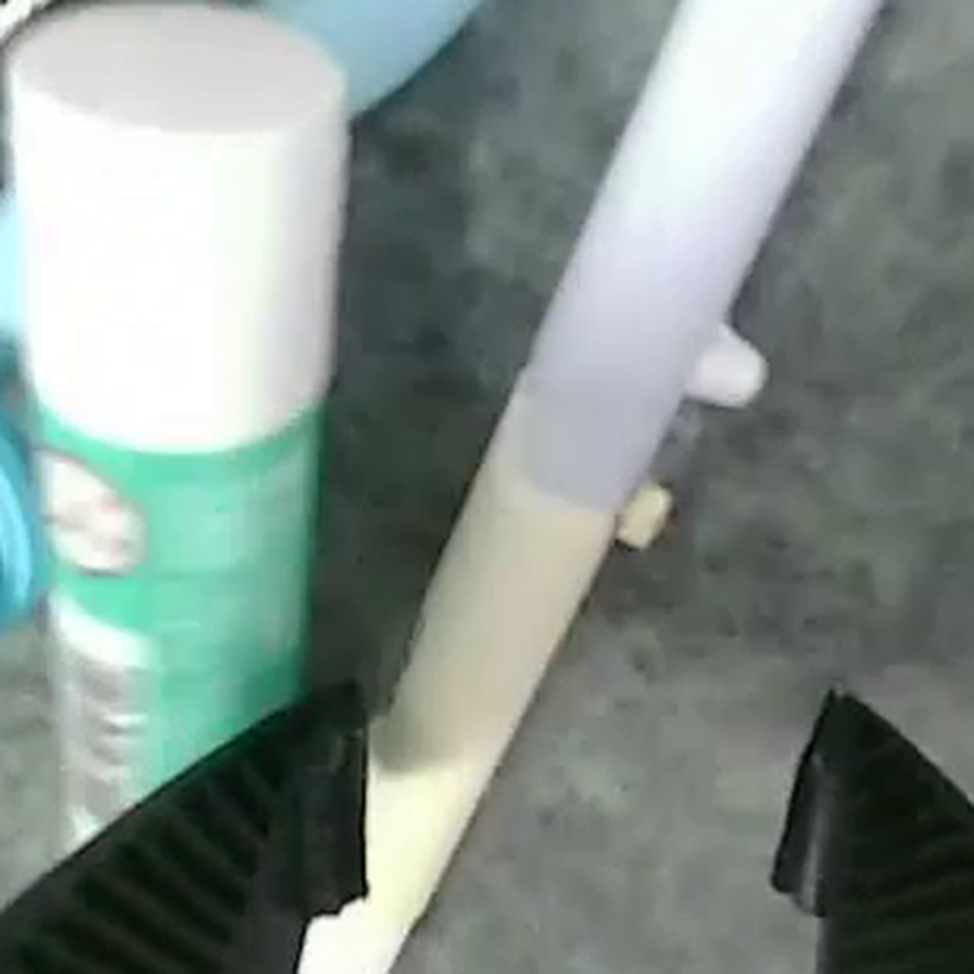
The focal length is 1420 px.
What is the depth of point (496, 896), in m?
0.14
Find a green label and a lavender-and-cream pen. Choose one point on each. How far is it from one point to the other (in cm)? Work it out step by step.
Green label: at (206, 572), depth ≈ 9.9 cm
Lavender-and-cream pen: at (669, 266), depth ≈ 10.4 cm
Offset across the image ≈ 4.0 cm
Depth offset = 10.4 - 9.9 = 0.5 cm
Total distance = √(offset across the image² + depth offset²) = √(4.0² + 0.5²) = 4.0 cm
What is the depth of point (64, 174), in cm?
8.1
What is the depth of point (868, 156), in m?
0.11
